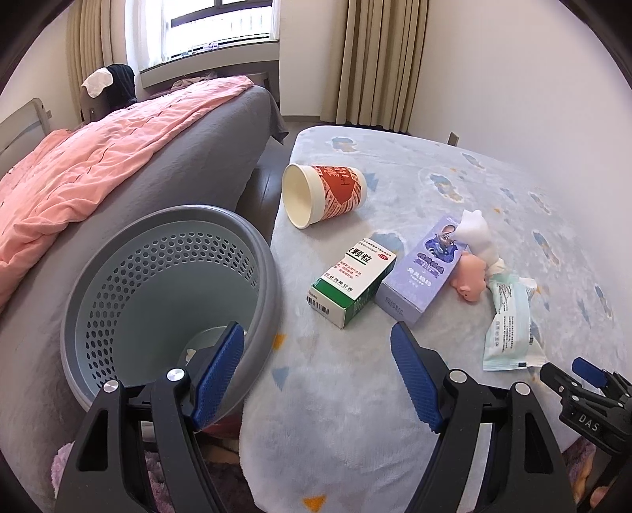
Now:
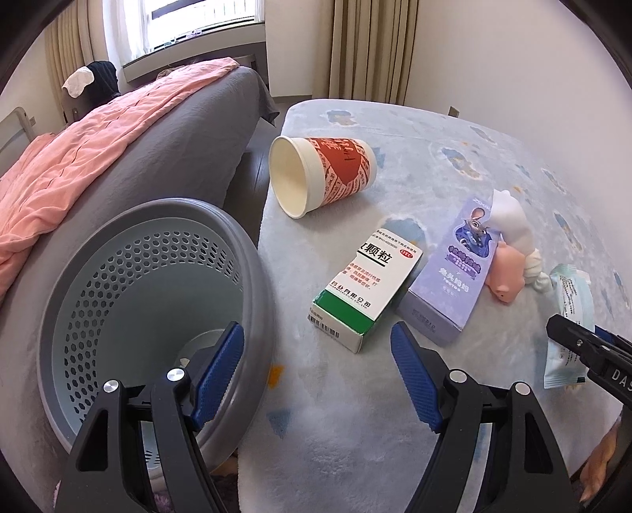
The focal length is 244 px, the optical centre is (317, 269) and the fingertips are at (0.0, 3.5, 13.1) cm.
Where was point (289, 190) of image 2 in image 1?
[297, 206]
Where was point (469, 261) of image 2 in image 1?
[434, 264]
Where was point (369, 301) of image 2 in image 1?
[351, 287]
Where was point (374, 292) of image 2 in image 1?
[356, 281]
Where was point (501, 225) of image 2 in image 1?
[466, 239]
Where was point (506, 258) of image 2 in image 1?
[469, 264]
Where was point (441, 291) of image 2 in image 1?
[407, 284]
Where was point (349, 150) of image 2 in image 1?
[345, 177]
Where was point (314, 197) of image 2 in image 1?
[316, 213]
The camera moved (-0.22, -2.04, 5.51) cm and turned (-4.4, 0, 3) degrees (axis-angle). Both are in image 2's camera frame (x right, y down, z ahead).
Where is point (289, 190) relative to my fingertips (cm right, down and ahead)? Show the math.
Match in image 1: (297, 206)
Lens distortion: small
Corrected for the turn = (297, 206) rotated by (4.4, 0, -3) degrees = (293, 187)
Parallax in x = 293 - 289 = 4 px, too small to triangulate
Depth by eye ≈ 22.0 cm
Right of the camera ≈ -2.6 cm
Down from the camera ≈ -7.5 cm
From the fingertips = (right, down, depth) - fingertips = (-2.6, -7.5, 22.0) - (0.0, 3.5, 13.1) = (-2.6, -11.0, 8.9) cm
If I closed now, would that point be between the fingertips? no
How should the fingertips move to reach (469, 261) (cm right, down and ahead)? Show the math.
Match in image 1: (434, 264)
Lens distortion: too large to triangulate
Depth by eye ≈ 15.1 cm
Right of the camera ≈ 11.0 cm
Down from the camera ≈ -0.6 cm
From the fingertips = (right, down, depth) - fingertips = (11.0, -0.6, 15.1) - (0.0, 3.5, 13.1) = (11.0, -4.1, 2.0) cm
If I closed now, would that point be between the fingertips? no
